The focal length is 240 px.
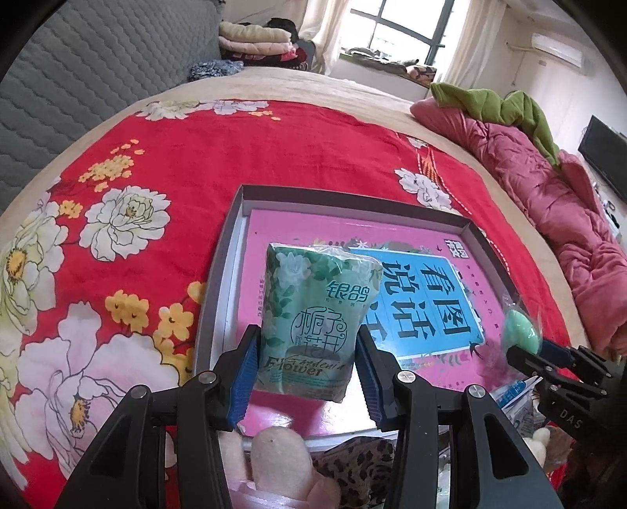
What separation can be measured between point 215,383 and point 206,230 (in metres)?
0.17

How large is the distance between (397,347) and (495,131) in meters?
1.00

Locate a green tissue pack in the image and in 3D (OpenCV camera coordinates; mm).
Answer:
(315,317), at (3, 21, 102)

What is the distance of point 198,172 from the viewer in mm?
257

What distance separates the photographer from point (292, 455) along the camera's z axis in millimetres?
72

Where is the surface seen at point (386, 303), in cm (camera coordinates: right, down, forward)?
(6.6, 3.0, 19.8)

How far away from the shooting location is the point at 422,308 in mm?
201

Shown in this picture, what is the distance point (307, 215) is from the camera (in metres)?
0.25

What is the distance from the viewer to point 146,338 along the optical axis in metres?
0.14

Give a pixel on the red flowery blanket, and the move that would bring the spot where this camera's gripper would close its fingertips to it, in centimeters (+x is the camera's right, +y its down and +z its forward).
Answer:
(219,148), offset (-12.8, -20.6, 16.9)

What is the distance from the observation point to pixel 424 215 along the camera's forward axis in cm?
27.4

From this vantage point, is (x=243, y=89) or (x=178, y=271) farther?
(x=243, y=89)

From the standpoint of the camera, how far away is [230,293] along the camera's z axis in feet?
0.57

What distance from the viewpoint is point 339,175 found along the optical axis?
31.8 cm

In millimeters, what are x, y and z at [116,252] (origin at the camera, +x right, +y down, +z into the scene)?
(-169, -14, 163)

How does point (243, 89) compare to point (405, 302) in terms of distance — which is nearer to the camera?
point (405, 302)

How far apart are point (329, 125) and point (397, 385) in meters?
0.47

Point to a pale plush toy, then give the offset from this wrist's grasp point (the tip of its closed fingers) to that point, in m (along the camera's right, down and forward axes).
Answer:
[280,454], offset (-0.011, 0.035, -0.060)

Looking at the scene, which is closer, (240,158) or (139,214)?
(139,214)

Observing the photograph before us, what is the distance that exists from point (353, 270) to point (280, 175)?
0.756 feet
